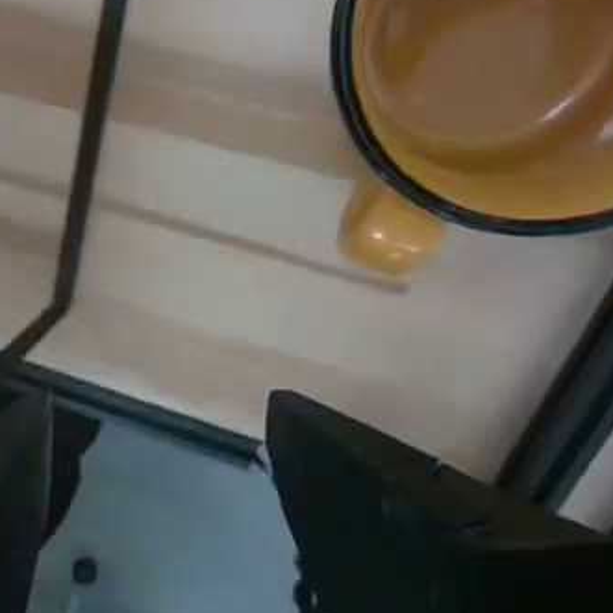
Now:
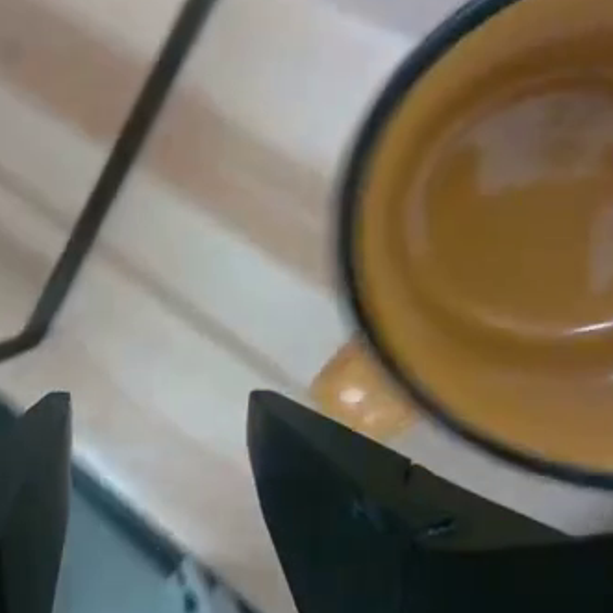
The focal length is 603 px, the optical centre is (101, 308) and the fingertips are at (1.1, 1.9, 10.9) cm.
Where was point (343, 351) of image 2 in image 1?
[350, 209]
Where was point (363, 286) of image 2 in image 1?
[379, 144]
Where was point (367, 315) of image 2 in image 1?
[388, 161]
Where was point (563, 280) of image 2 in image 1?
[504, 89]
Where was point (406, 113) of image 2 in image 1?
out of view
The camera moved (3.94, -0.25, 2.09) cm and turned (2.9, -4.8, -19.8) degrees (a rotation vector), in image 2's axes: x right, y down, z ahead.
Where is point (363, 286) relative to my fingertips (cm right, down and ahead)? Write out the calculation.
Match in image 1: (379, 144)
Lens distortion: small
Without the rotation = (379, 144) rotated by (-2.9, 4.8, 19.8) degrees = (475, 285)
Shift in x = 475 - 363 = 112 px
Pixels from centre = 475 - 101 = 374 px
Depth = (focal length × move right - pixels from centre × move ahead) / shift = (603 × 3.94 - 374 × 2.09) / 112 = (2375.82 - 781.66) / 112 = 1594.16 / 112 = 14.2 cm
Right of the camera = (x - centre x) × depth / focal length = (363 - 101) × 14.2 / 603 = 6.2 cm
Down from the camera = (y - centre y) × depth / focal length = (286 - 308) × 14.2 / 603 = -0.5 cm
Offset = (right, down, depth) - fingertips = (6.2, -0.5, 14.2) - (1.1, 1.9, 10.9) = (5.1, -2.4, 3.3) cm
Between the fingers? no
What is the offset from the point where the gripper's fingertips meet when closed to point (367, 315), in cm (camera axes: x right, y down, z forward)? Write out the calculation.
Match in image 1: (388, 161)
Lens distortion: small
Without the rotation = (388, 161) rotated by (-2.9, 4.8, 19.8) degrees = (479, 305)
Shift in x = 479 - 367 = 112 px
Pixels from centre = 479 - 101 = 378 px
Depth = (focal length × move right - pixels from centre × move ahead) / shift = (603 × 3.94 - 378 × 2.09) / 112 = (2375.82 - 790.02) / 112 = 1585.8 / 112 = 14.2 cm
Right of the camera = (x - centre x) × depth / focal length = (367 - 101) × 14.2 / 603 = 6.3 cm
Down from the camera = (y - centre y) × depth / focal length = (315 - 308) × 14.2 / 603 = 0.2 cm
Offset = (right, down, depth) - fingertips = (6.3, 0.2, 14.2) - (1.1, 1.9, 10.9) = (5.2, -1.7, 3.3) cm
Between the fingers? no
